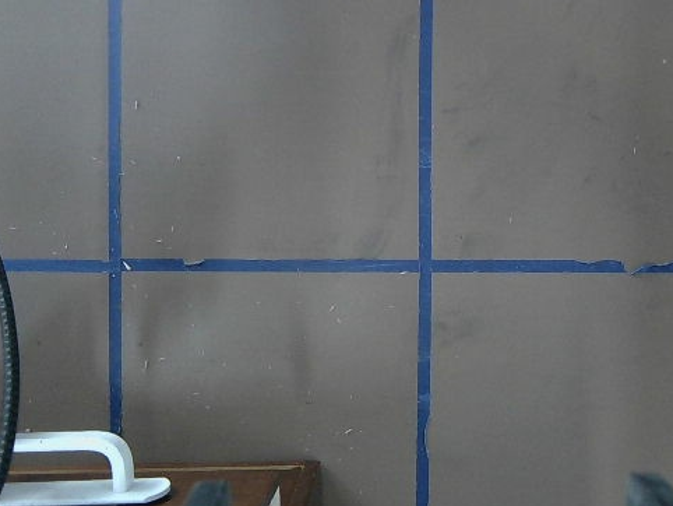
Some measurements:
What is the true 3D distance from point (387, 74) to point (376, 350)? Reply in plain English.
The Euclidean distance from point (387, 74) to point (376, 350) measures 21.4 centimetres.
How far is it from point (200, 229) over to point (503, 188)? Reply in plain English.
The real-world distance between point (200, 229) and point (503, 188) is approximately 23.9 centimetres.
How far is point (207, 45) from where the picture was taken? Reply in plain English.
Looking through the camera, point (207, 45) is about 51.2 centimetres away.
